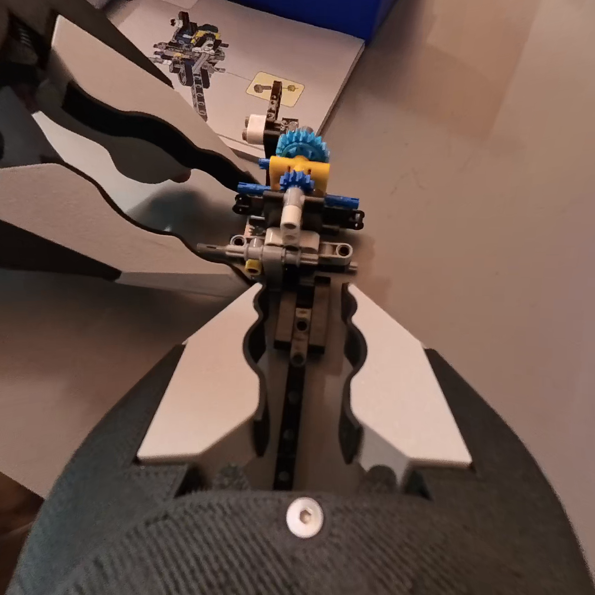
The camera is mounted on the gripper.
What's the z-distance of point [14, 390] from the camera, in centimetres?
14.6 cm.

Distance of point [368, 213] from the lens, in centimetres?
18.0 cm.

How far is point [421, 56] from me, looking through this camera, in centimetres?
22.5 cm.

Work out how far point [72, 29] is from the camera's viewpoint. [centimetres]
11.3 cm.

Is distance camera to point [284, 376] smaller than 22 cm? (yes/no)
Yes.

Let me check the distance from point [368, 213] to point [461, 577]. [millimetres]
167 mm.

